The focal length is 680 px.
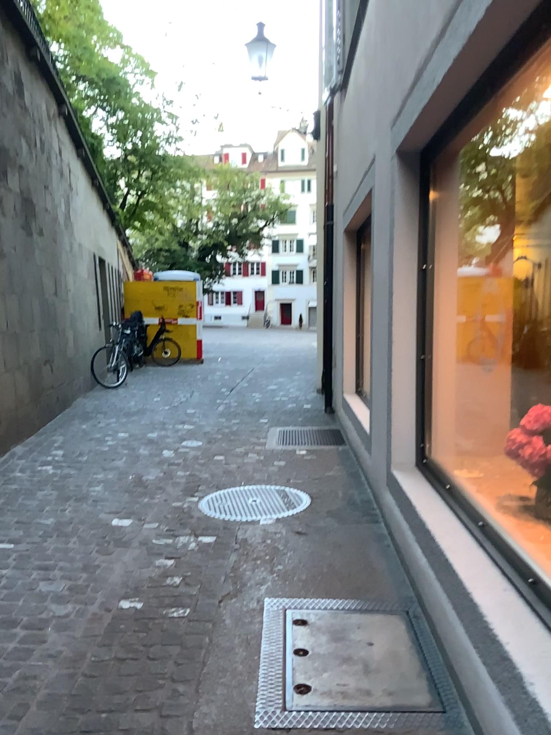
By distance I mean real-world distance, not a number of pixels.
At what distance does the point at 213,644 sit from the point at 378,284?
241cm

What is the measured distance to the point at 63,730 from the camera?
2.04 metres

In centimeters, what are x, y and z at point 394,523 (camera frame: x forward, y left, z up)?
(352, -62, -81)

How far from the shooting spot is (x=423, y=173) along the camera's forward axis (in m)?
3.53

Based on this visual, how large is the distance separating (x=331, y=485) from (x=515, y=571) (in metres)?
2.68

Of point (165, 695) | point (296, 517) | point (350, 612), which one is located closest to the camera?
point (165, 695)

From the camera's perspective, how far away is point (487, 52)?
2.23 metres

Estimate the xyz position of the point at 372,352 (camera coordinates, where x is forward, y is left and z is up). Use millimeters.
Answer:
(4349, -623, 101)

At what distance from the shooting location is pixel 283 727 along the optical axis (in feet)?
6.59

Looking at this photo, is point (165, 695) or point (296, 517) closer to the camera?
point (165, 695)

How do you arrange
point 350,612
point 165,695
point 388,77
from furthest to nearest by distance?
point 388,77 > point 350,612 > point 165,695

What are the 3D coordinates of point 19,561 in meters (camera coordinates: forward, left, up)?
(3.30, 1.26, -0.95)

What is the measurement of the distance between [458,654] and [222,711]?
75 cm

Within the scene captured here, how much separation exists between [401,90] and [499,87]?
35.7 inches

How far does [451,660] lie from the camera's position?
2.15 m

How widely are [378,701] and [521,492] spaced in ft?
7.06

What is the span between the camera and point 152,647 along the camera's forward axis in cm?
251

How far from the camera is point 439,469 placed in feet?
11.7

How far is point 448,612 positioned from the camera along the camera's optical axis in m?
2.27

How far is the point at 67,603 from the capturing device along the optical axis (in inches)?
114

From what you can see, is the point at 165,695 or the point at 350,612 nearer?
the point at 165,695

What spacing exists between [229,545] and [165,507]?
2.66ft
